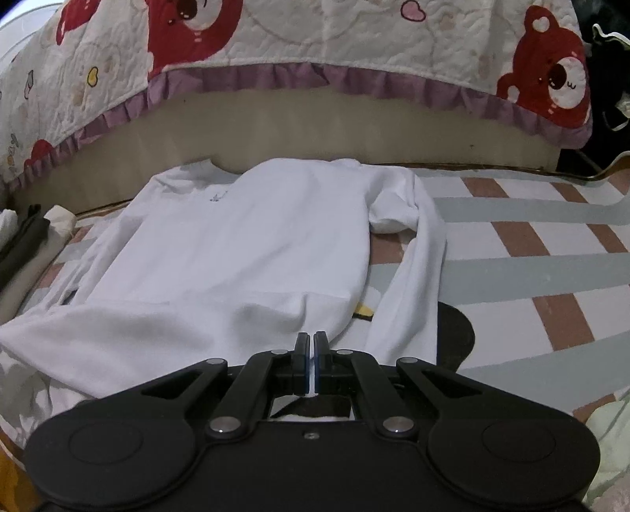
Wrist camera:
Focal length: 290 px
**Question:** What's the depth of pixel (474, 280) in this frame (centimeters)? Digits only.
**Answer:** 27.3

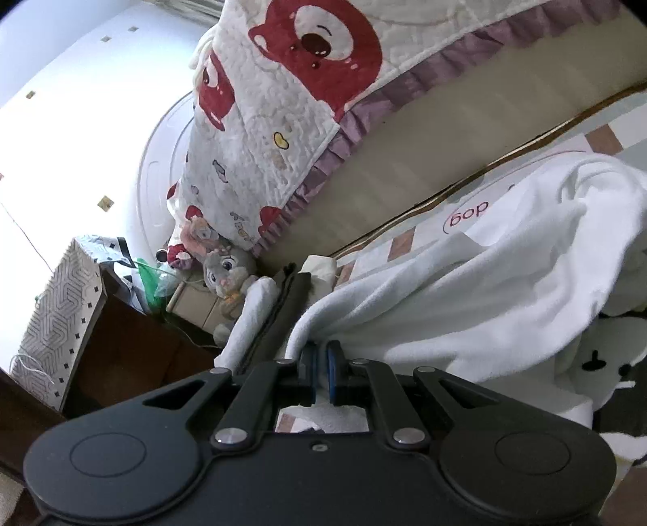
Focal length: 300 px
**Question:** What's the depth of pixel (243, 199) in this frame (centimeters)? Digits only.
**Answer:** 81.2

